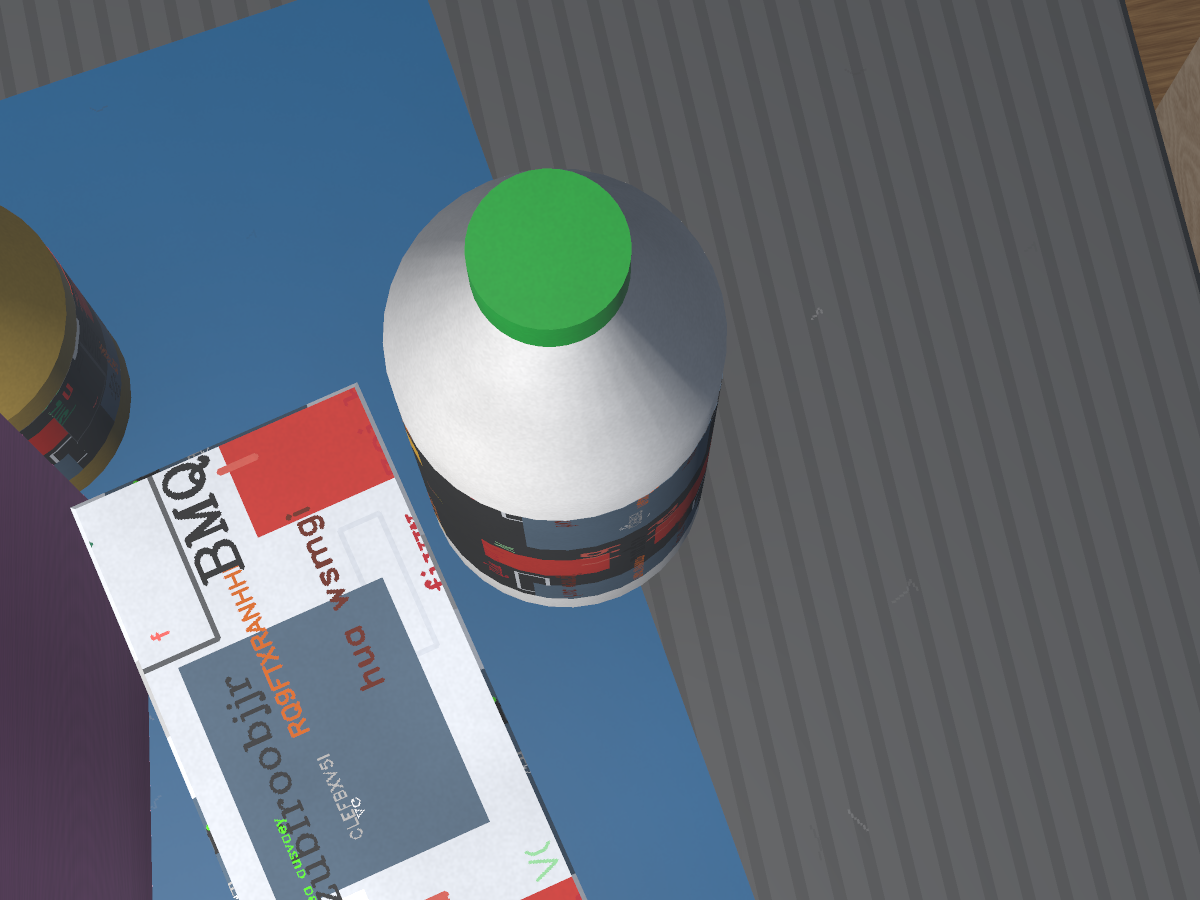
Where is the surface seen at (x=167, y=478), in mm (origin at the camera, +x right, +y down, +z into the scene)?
(-76, 5, 488)

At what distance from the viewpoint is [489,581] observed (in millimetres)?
688

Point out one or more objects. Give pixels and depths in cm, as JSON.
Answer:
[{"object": "bottle", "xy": [558, 380], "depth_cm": 52.2}]

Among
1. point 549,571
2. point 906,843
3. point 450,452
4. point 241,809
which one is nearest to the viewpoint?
point 241,809

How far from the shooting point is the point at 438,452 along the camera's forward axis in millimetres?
551

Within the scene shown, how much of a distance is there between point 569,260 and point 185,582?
0.291 feet

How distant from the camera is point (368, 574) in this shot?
19.08 inches

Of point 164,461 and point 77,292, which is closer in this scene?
point 77,292

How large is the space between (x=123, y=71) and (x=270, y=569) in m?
0.27

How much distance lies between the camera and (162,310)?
70.8 cm

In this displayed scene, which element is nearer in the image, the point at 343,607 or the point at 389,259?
the point at 343,607

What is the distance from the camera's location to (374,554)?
1.592ft

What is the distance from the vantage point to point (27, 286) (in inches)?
24.05

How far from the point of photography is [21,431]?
627mm

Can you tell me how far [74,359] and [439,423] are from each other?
12.5cm

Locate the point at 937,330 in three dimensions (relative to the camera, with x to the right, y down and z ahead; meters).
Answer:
(0.086, -0.031, 0.706)

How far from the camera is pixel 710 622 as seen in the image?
692 millimetres

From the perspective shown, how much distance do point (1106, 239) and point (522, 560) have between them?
187mm
